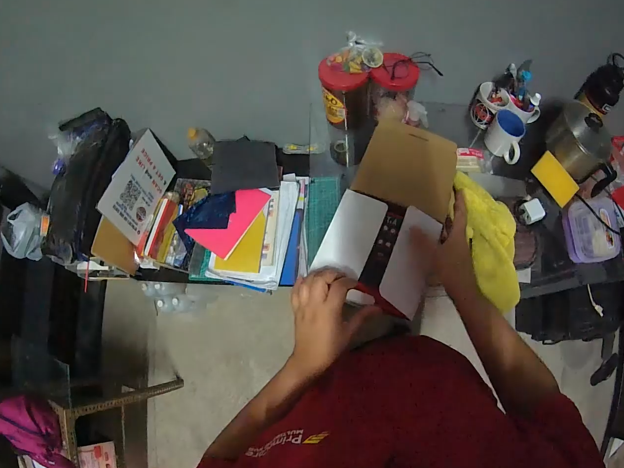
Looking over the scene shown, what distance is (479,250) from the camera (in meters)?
0.554

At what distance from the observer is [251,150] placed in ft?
2.951

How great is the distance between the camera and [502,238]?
0.528m

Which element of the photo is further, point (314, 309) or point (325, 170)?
point (325, 170)

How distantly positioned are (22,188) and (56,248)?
52.18 inches

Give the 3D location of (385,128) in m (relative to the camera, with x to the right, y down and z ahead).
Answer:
(0.137, -0.194, 0.524)

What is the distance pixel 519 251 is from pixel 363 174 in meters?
0.627

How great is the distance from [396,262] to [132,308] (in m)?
1.723

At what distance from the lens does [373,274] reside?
42.5 cm

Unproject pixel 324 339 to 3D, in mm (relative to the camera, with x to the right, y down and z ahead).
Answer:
(17, 137, 379)

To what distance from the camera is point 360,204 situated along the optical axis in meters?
0.460

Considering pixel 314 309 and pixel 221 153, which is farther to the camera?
pixel 221 153

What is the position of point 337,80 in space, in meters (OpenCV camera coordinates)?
(0.055, -0.311, 0.561)

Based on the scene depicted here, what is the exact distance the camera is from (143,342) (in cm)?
150.7

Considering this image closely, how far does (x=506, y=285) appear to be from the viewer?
550 mm

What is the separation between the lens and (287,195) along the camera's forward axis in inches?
33.68

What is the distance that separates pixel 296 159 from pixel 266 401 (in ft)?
2.479

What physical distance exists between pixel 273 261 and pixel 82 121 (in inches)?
29.32

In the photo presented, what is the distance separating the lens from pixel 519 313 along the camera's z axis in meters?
1.276

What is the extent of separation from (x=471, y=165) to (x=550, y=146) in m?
0.255
